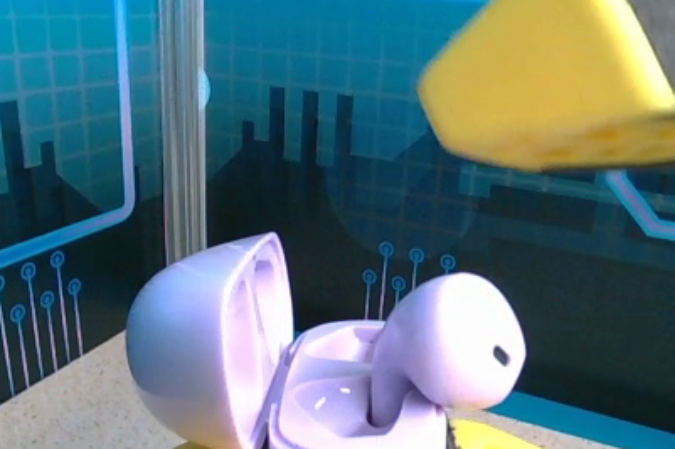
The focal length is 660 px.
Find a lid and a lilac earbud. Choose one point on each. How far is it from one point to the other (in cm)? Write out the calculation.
Lid: at (211, 318), depth ≈ 6.8 cm
Lilac earbud: at (450, 340), depth ≈ 7.1 cm
Difference across the image ≈ 2.5 cm
Depth difference = 7.1 - 6.8 = 0.3 cm
Distance = √(difference across the image² + depth difference²) = √(2.5² + 0.3²) = 2.5 cm
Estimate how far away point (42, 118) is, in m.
0.642
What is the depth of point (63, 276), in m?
0.699
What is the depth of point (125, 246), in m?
0.782
